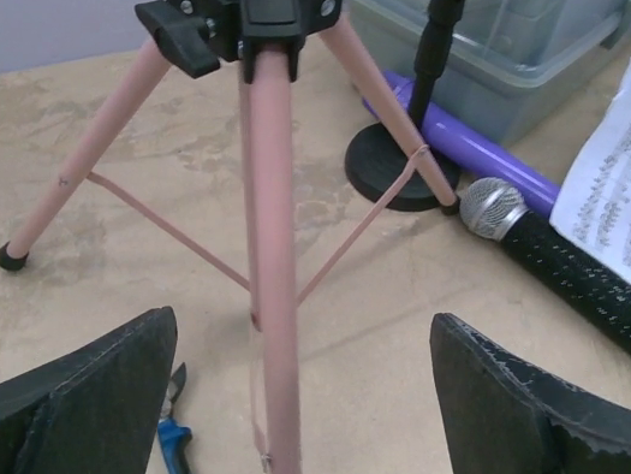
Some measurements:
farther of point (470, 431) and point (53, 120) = point (53, 120)
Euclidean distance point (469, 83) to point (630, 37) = 0.382 m
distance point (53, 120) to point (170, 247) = 0.202 m
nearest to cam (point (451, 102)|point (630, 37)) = point (451, 102)
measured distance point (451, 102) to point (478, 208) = 0.114 m
